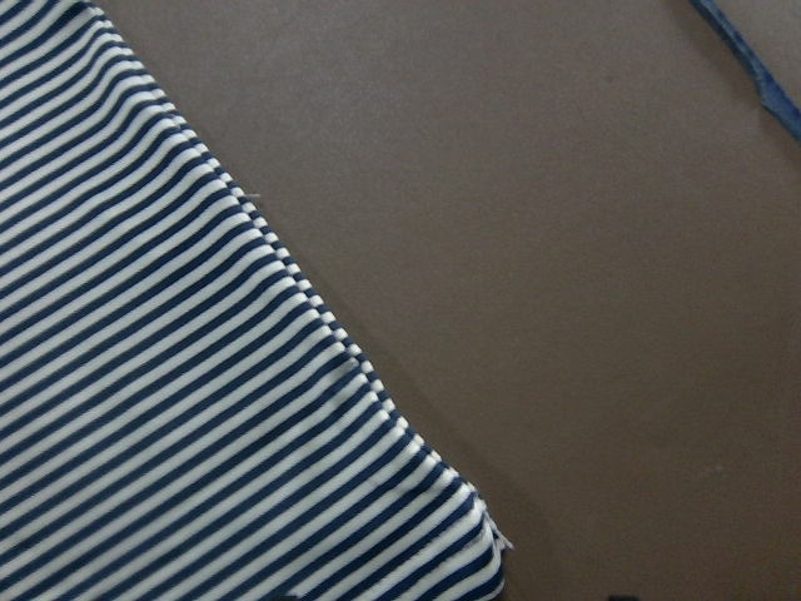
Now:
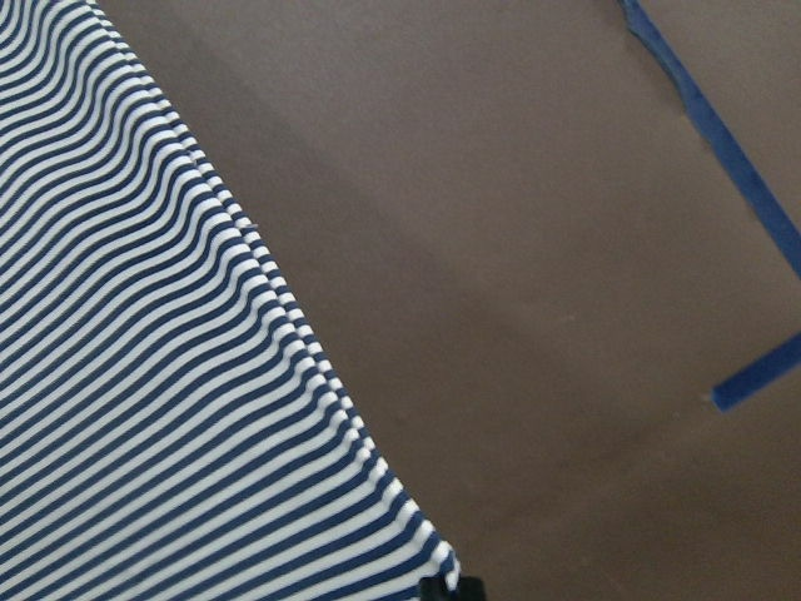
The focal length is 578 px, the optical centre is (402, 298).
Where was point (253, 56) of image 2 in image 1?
[310, 123]
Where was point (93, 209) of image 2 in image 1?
[102, 317]
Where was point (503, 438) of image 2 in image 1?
out of view
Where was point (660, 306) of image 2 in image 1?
out of view
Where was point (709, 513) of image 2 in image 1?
out of view
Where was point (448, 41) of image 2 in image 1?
[549, 114]
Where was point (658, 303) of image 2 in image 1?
out of view
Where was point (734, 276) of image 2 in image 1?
out of view
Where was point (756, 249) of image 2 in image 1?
out of view
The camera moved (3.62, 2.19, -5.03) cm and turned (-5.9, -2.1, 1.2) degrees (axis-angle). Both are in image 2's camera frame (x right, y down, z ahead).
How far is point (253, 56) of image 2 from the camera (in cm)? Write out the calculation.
Match in image 1: (310, 123)
Lens distortion: small
With the camera's turn undone = (310, 123) rotated by (5.9, 2.1, -1.2) degrees = (324, 59)
Disparity in x = 324 - 253 = 71 px
Pixels from centre = 324 - 402 = -78 px
Depth = (focal length × move right - pixels from centre × move ahead) / disparity = (578 × 3.62 - (-78) × (-5.03)) / 71 = (2092.36 - 392.34) / 71 = 1700.02 / 71 = 23.9 cm
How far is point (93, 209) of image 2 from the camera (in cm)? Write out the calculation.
Match in image 1: (102, 317)
Lens distortion: small
With the camera's turn undone = (102, 317) rotated by (5.9, 2.1, -1.2) degrees = (128, 264)
Disparity in y = 264 - 209 = 55 px
Pixels from centre = 264 - 298 = -34 px
Depth = (focal length × move down - pixels from centre × move ahead) / disparity = (578 × 2.19 - (-34) × (-5.03)) / 55 = (1265.82 - 171.02) / 55 = 1094.8 / 55 = 19.9 cm
